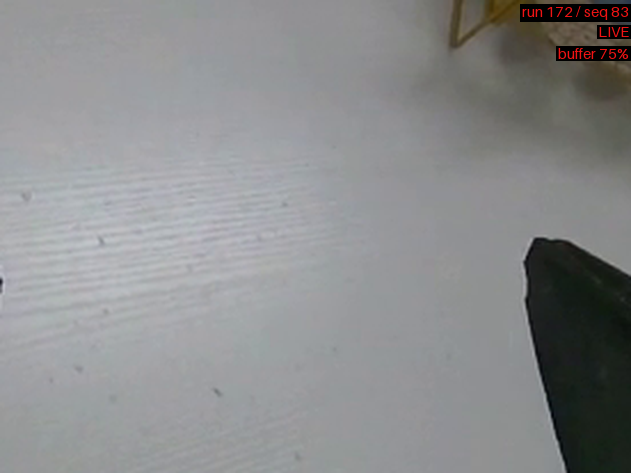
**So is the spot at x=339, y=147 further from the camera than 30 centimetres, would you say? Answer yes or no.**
yes

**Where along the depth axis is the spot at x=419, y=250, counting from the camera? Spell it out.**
fifty centimetres

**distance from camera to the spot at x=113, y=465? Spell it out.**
thirty-nine centimetres

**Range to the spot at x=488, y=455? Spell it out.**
forty-eight centimetres

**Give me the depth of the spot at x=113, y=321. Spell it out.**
forty-one centimetres

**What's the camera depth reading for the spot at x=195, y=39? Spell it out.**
forty-eight centimetres

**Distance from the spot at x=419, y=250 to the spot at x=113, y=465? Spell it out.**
twenty centimetres

